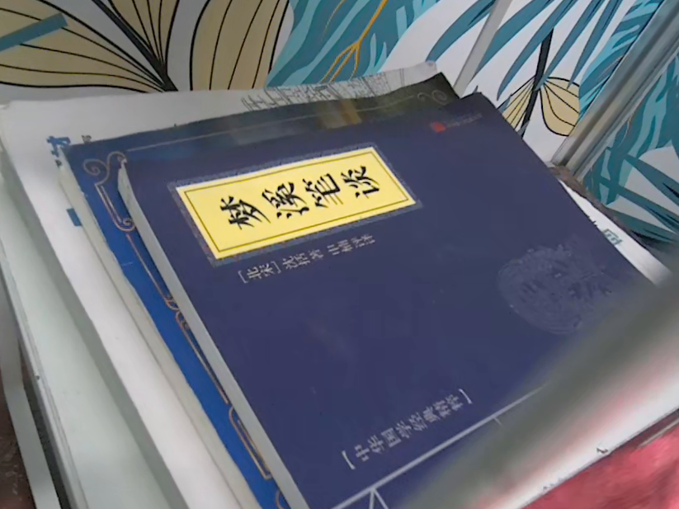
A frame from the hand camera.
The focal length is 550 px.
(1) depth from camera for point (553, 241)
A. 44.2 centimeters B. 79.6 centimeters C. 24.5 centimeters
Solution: C. 24.5 centimeters
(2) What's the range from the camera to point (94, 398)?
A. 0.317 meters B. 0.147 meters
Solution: B. 0.147 meters
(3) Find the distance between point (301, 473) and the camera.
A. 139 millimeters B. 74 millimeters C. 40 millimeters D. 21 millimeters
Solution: A. 139 millimeters
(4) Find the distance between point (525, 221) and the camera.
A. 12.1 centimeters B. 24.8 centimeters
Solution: B. 24.8 centimeters
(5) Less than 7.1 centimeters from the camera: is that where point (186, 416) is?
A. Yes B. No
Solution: B. No
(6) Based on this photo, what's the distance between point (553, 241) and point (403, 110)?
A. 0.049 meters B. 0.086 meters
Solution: B. 0.086 meters
